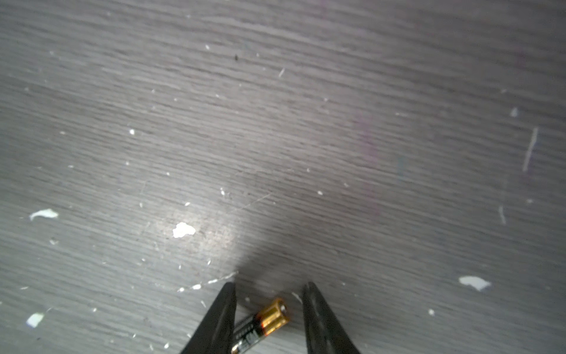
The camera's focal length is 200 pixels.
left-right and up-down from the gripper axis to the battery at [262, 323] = Left by 0.2 cm, then down by 1.0 cm.
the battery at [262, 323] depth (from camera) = 9.2 cm.
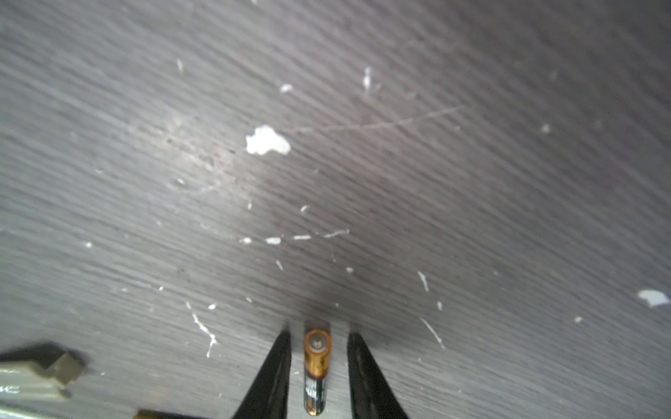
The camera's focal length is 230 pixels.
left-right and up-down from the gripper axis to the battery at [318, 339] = Right by 0.0 cm, then up by 0.5 cm.
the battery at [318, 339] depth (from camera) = 9.1 cm.
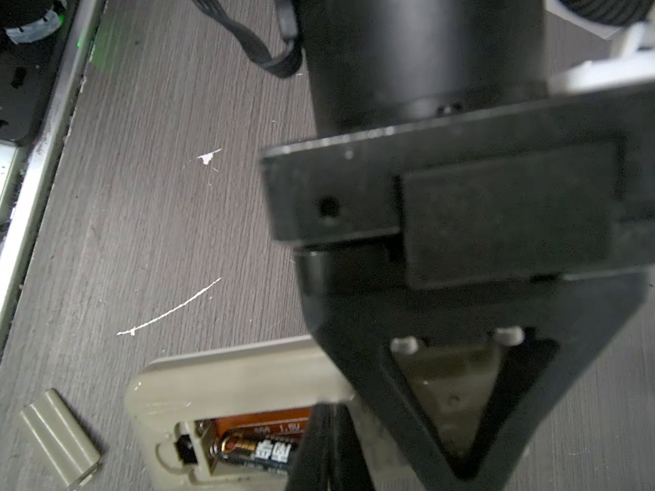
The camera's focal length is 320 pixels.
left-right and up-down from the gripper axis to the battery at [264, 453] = Left by 2.0 cm, then down by 1.8 cm.
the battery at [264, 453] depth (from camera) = 10.4 cm.
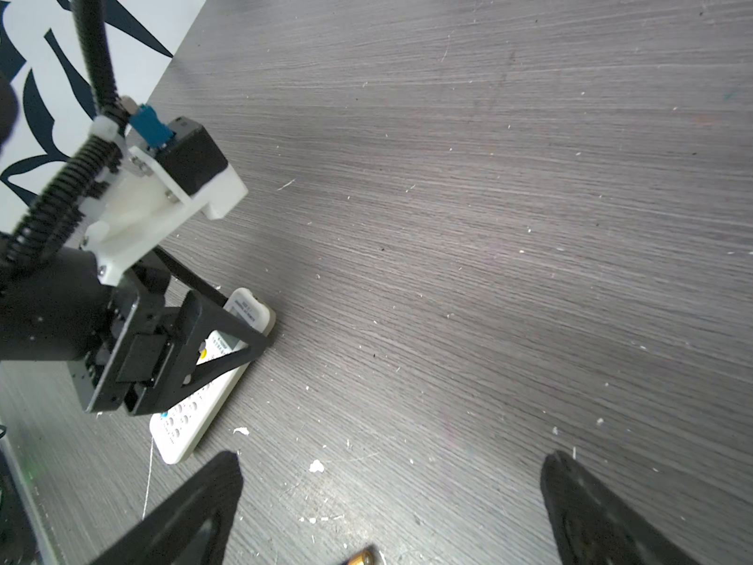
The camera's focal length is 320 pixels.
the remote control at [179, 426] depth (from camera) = 24.6 cm.
